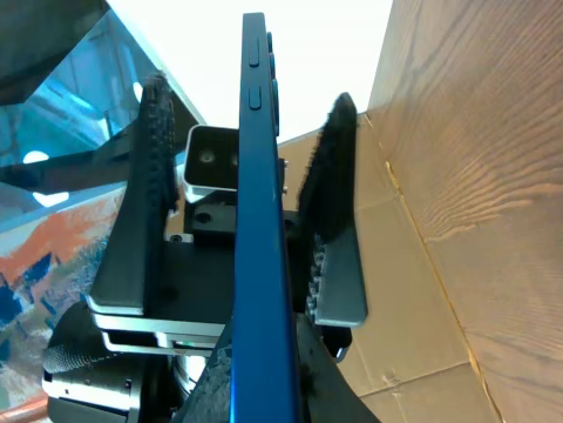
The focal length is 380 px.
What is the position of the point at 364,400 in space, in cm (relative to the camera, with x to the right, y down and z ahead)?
(17.9, 41.0, 84.0)

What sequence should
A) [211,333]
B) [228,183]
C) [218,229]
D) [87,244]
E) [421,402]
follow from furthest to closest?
1. [87,244]
2. [421,402]
3. [228,183]
4. [218,229]
5. [211,333]

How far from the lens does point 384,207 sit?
900mm

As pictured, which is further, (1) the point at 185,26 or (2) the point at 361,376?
(2) the point at 361,376

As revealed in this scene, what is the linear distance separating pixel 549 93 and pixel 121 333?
39.1 cm

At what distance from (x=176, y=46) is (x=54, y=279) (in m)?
0.682

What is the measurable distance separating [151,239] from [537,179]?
41.6cm

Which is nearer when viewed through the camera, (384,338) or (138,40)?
(138,40)

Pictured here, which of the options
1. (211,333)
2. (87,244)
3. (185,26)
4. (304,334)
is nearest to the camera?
(304,334)

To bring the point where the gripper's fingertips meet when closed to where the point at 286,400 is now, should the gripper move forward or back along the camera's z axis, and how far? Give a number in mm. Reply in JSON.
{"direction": "back", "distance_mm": 32}

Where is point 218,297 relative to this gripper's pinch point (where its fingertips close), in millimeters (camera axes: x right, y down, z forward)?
(-18, -1, 50)

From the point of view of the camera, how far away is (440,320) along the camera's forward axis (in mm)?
848

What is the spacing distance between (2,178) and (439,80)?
2.824 feet

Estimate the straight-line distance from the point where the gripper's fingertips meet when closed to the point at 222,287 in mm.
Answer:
58

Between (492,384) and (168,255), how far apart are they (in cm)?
82.1

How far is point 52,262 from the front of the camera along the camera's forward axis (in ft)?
2.984

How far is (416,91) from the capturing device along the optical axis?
61.5 centimetres

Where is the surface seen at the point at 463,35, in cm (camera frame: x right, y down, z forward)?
(20.5, -19.8, 44.0)

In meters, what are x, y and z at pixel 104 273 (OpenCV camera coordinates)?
(-0.058, 0.020, 0.121)

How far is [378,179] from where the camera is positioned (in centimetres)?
91.1

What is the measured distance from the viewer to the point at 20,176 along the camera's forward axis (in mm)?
796

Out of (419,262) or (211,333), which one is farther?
(419,262)

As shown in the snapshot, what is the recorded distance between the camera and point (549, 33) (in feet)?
1.062

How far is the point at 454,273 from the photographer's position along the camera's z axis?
2.460ft

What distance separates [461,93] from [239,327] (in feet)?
1.670

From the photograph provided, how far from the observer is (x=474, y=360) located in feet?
2.684

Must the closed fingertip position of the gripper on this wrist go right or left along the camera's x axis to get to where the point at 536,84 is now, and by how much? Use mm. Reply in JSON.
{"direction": "right", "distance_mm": 238}
